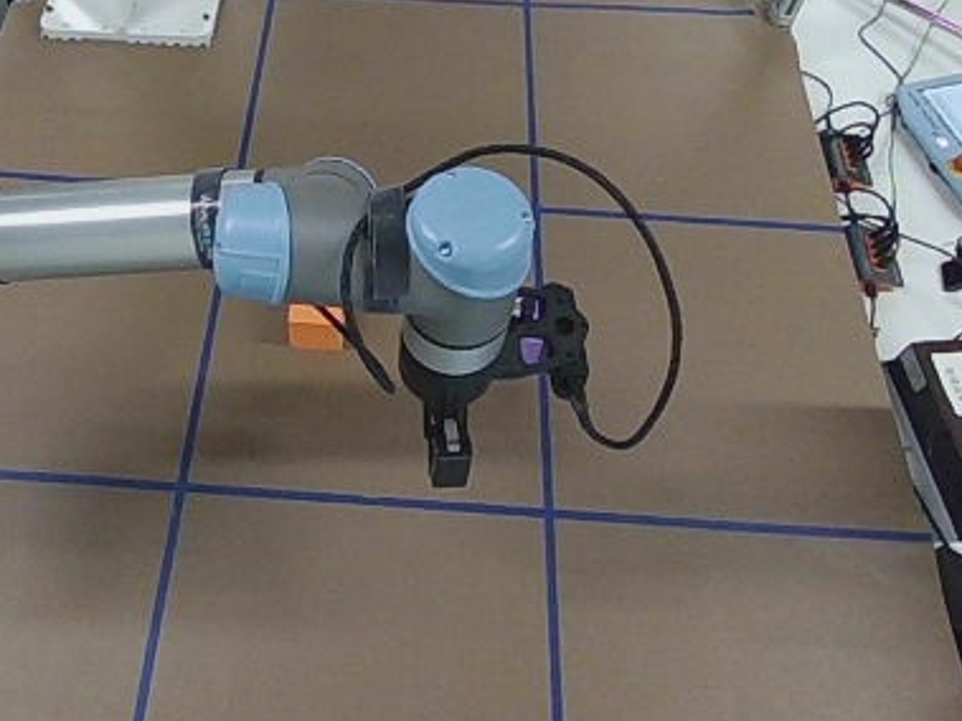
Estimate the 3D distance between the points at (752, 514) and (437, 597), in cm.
35.2
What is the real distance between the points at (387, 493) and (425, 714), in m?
0.21
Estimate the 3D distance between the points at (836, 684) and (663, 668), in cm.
16.6
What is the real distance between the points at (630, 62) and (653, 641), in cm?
81.2
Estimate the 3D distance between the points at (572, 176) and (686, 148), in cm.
17.4
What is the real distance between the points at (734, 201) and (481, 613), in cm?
64.0
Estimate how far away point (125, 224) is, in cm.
69.9
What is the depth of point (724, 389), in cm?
109.0
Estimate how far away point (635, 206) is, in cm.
124.5
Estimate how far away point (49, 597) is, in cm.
95.6
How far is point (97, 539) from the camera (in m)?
0.99
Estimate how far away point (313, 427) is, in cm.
105.9
